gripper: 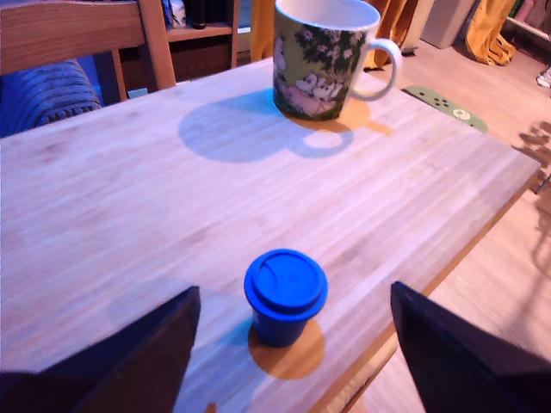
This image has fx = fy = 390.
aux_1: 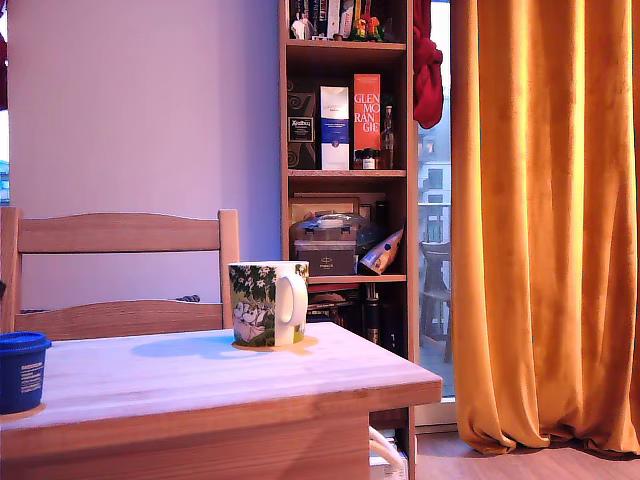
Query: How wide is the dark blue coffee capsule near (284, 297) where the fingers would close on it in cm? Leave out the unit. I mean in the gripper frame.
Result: 3.5
